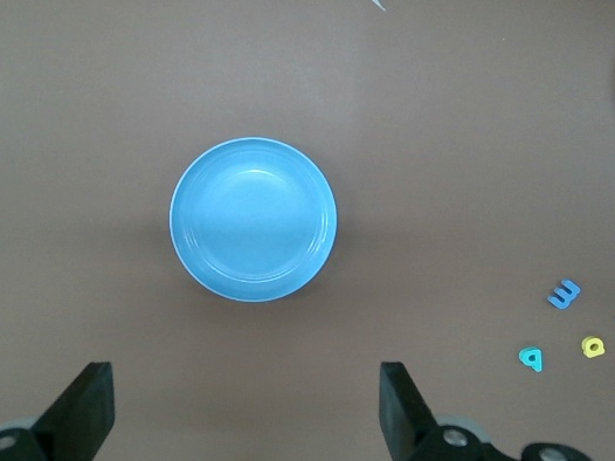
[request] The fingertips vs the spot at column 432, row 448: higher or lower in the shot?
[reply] The fingertips are higher in the shot.
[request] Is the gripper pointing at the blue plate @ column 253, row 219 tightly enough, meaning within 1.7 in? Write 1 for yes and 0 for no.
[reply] 1
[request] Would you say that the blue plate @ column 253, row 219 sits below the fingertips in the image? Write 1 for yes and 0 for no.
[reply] 0.
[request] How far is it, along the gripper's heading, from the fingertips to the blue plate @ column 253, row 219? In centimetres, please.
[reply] Around 38.9 cm forward.
